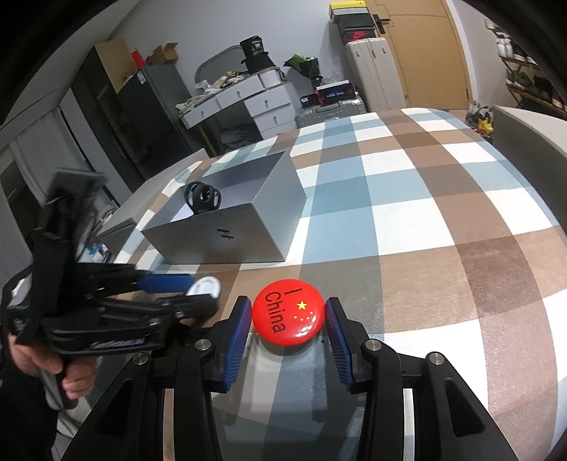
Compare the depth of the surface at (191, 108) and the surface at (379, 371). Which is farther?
the surface at (191, 108)
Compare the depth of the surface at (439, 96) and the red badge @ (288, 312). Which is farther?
the surface at (439, 96)
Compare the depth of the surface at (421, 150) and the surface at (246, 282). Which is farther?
the surface at (421, 150)
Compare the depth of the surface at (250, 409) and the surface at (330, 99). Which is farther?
the surface at (330, 99)
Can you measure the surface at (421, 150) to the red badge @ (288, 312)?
around 27.6 cm
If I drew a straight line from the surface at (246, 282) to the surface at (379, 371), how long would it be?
around 14.8 cm
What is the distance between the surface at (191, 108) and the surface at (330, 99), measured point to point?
around 119.6 cm
